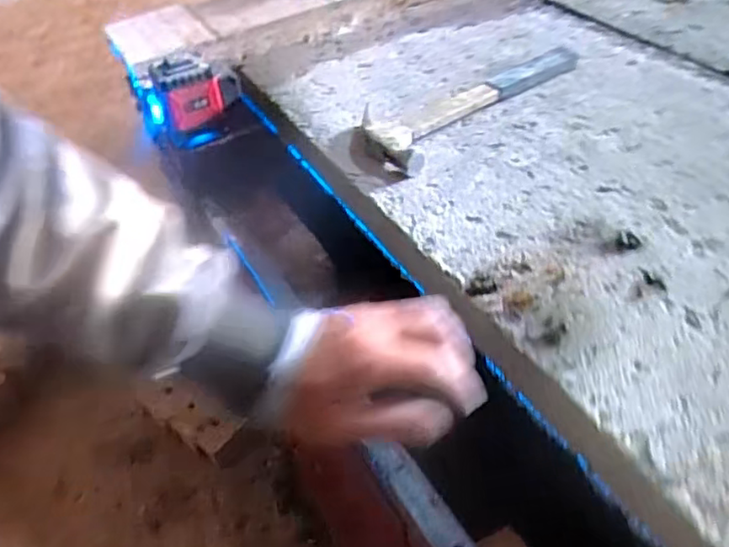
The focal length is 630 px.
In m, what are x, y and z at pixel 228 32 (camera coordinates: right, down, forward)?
(-0.227, -0.403, 1.054)

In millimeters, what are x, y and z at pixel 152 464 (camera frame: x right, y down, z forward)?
(-384, 345, 1142)

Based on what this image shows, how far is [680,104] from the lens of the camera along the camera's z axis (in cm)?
75.7

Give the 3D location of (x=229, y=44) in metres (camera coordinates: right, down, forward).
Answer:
(-0.217, -0.369, 1.015)

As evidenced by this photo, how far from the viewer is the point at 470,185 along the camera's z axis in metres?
0.68

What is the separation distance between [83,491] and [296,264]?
27.69 inches

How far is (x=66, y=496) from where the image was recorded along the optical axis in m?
1.19

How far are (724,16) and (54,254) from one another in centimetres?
99.8

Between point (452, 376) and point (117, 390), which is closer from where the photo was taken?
point (452, 376)

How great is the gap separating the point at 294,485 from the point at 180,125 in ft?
2.06

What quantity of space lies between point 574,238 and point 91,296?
438 mm

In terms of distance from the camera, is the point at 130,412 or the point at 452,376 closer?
the point at 452,376

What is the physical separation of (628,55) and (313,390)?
731 millimetres

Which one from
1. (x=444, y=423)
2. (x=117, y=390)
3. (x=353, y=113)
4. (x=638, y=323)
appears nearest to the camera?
(x=444, y=423)

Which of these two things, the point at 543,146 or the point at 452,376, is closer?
the point at 452,376

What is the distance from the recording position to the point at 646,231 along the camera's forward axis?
597 mm

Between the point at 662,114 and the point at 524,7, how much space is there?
1.218 ft

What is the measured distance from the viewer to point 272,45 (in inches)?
39.97

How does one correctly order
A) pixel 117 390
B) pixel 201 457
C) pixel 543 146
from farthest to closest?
pixel 117 390, pixel 201 457, pixel 543 146

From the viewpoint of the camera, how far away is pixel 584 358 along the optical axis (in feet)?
1.62

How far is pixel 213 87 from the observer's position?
2.810 ft

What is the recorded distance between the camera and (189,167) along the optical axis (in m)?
0.93

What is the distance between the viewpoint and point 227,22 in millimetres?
1053
